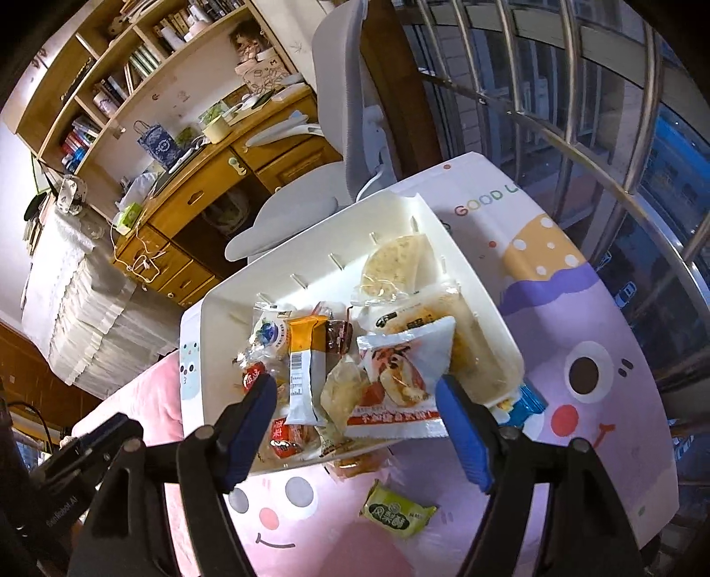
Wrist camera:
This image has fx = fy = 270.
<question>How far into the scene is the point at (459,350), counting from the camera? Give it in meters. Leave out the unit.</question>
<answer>0.23</answer>
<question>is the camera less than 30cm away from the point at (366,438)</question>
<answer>yes</answer>
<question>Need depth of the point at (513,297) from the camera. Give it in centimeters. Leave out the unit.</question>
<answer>27</answer>
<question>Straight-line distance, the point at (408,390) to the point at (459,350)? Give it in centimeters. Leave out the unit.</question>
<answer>8</answer>
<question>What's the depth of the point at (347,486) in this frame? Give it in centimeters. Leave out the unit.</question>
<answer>25</answer>
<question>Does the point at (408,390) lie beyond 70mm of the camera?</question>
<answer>yes</answer>
